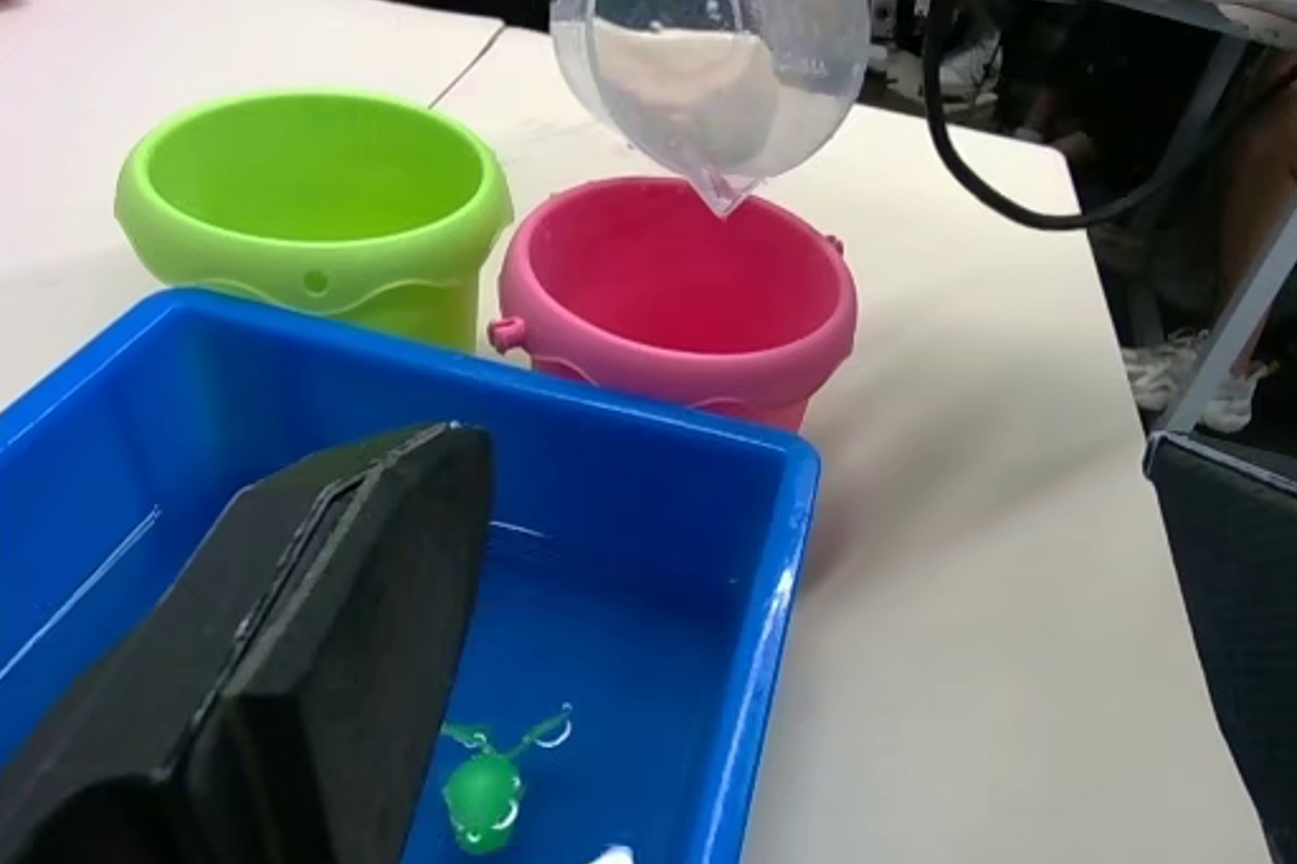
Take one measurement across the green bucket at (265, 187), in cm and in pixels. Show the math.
Physical size ≈ 10.4 cm
Opposite edges: (127, 157), (498, 240)
Size in the image = √((498 - 127)² + (240 - 157)²) = 380 px
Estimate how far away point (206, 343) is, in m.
0.260
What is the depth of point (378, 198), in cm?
34.5
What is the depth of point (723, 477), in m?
0.260
